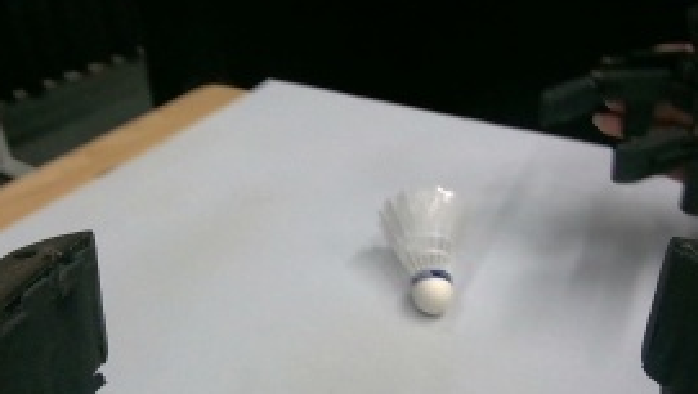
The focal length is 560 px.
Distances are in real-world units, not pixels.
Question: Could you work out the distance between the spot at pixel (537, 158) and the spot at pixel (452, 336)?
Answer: ~27.1 cm.

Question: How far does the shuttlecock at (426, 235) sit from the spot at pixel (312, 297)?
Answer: ~8.6 cm.

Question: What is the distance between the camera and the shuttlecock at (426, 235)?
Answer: ~37.3 cm.

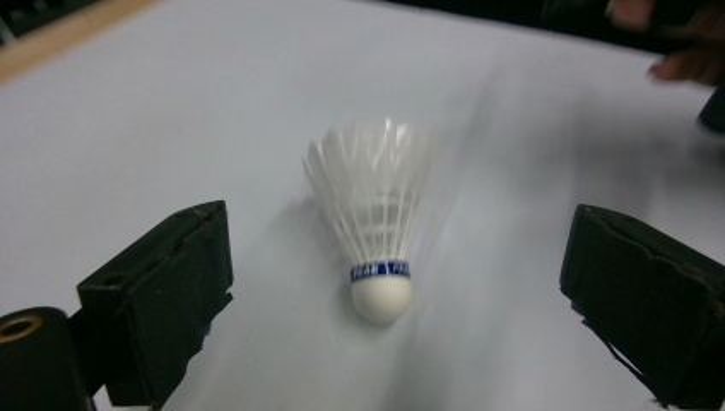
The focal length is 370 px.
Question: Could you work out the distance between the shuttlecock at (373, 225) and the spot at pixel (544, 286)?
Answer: ~9.0 cm.

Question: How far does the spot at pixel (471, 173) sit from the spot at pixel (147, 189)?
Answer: ~18.9 cm.

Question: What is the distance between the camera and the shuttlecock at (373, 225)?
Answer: ~15.7 cm.

